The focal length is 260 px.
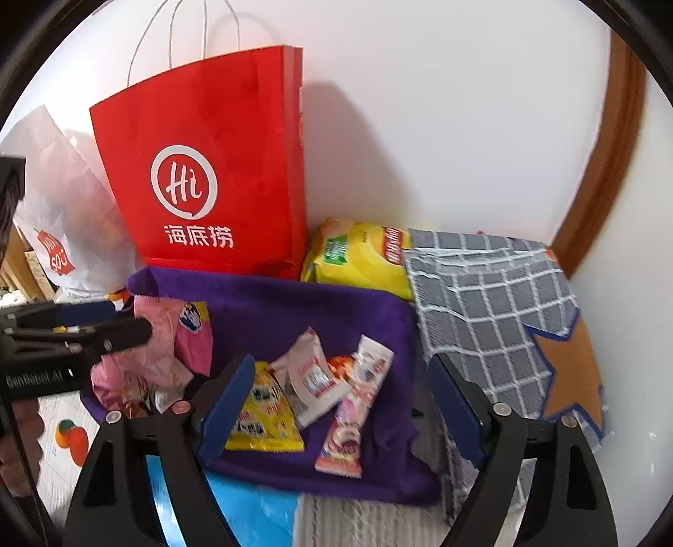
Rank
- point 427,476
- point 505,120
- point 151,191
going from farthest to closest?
point 505,120 → point 151,191 → point 427,476

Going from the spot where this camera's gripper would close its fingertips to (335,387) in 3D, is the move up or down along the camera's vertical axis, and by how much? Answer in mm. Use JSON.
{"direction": "down", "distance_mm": 45}

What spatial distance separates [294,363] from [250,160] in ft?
0.587

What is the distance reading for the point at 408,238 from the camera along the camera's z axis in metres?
0.335

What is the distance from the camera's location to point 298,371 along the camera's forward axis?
8.35 inches

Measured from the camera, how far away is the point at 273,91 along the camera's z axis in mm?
144

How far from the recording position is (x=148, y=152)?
0.174 m

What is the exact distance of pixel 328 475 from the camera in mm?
177

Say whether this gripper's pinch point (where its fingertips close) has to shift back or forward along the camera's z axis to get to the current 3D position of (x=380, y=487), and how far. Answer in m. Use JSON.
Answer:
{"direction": "forward", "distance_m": 0.020}

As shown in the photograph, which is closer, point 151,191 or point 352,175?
point 151,191

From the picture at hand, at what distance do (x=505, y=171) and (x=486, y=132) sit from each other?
69 mm

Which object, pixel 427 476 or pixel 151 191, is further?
pixel 151 191

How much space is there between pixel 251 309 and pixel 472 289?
266mm

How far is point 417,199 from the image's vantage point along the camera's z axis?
346 mm

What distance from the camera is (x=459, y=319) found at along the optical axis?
25.5 cm

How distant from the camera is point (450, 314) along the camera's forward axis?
243 mm

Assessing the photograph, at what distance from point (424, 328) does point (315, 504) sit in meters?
0.187

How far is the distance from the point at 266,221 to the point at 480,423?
0.230 meters

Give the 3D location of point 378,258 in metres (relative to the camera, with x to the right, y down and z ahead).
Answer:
(0.044, -0.033, 0.310)

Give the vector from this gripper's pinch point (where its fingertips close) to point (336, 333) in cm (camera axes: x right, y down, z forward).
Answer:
(-0.6, 1.4, 14.7)

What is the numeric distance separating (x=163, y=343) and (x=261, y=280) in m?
0.135

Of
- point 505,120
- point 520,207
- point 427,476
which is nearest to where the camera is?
point 427,476

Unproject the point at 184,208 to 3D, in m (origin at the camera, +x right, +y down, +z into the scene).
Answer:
(-0.163, -0.080, 0.225)

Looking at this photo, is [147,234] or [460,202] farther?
[460,202]

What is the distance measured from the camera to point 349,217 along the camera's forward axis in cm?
36.5

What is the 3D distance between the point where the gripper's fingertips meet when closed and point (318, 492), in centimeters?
11.7

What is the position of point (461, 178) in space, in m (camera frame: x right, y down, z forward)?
(0.169, -0.152, 0.317)
